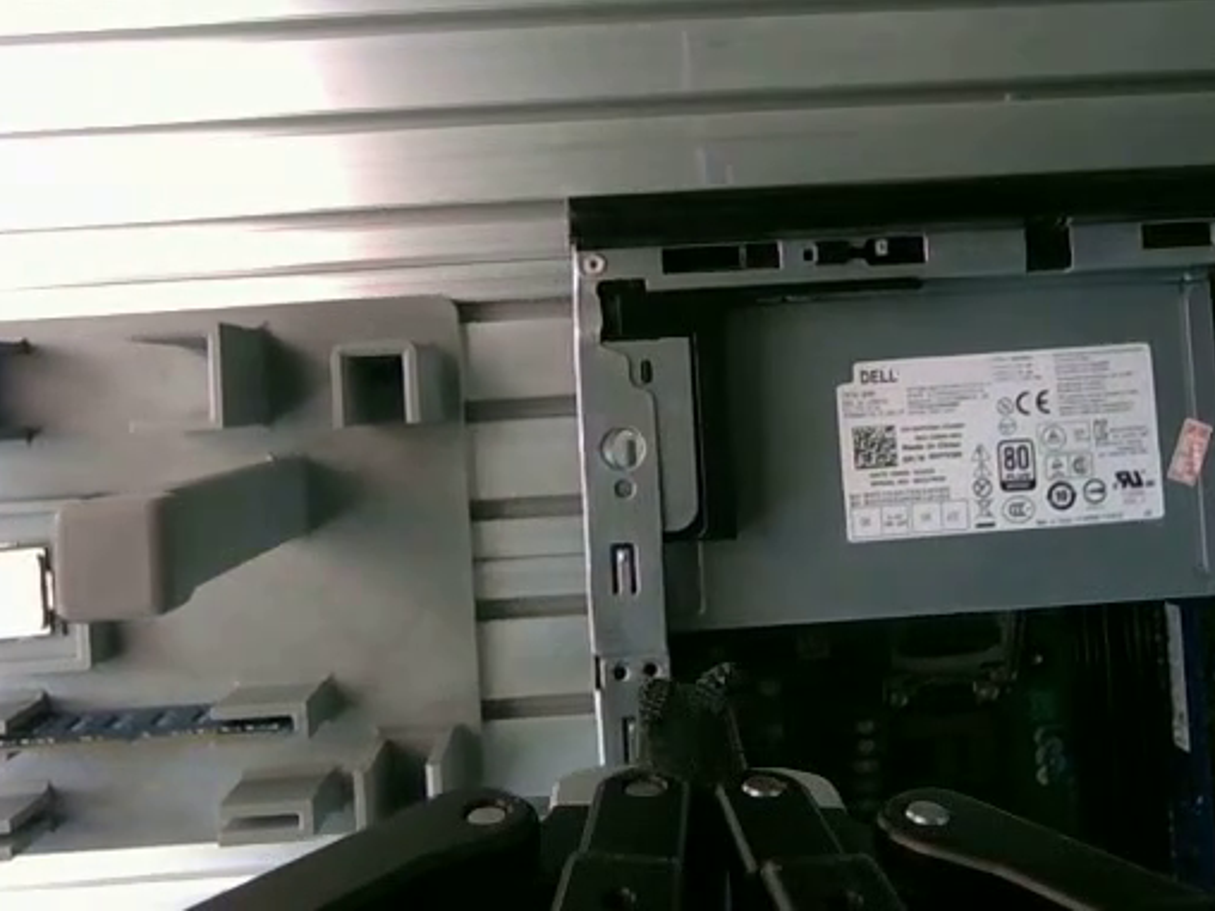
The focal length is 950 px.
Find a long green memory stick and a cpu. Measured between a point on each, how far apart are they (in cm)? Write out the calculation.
Long green memory stick: at (101, 725), depth ≈ 35.5 cm
Cpu: at (3, 594), depth ≈ 35.7 cm
Difference in the image plane ≈ 6.2 cm
Depth difference = 35.7 - 35.5 = 0.2 cm
Total distance = √(difference in the image plane² + depth difference²) = √(6.2² + 0.2²) = 6.2 cm
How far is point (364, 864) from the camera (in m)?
0.096
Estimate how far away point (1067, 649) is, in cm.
36.5
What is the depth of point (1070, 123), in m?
0.390
